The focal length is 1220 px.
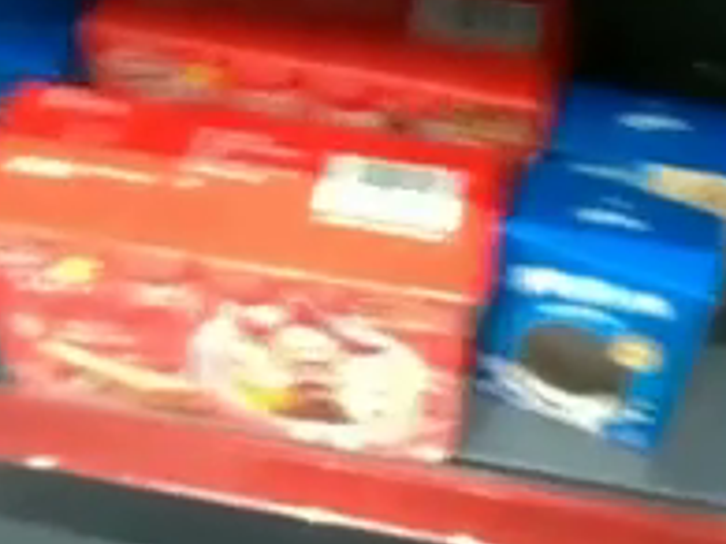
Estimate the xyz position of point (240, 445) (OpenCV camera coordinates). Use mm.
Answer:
(-65, 91, 644)

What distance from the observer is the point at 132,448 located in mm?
661

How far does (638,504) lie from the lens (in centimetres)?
62.9

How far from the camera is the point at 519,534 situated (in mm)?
648

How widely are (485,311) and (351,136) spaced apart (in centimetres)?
11.0

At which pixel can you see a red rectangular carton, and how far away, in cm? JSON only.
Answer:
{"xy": [251, 258], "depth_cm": 51.9}

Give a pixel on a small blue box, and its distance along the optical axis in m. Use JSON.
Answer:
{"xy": [616, 277], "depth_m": 0.546}

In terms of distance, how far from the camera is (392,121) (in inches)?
23.09

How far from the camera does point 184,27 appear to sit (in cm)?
60.1

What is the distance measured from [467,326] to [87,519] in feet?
2.035

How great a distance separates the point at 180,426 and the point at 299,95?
18.8 centimetres

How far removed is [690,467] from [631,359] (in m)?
0.088

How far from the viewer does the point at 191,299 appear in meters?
0.546

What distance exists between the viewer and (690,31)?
724 millimetres

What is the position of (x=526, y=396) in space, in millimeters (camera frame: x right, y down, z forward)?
(85, 64, 637)

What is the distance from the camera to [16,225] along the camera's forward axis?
0.532 metres
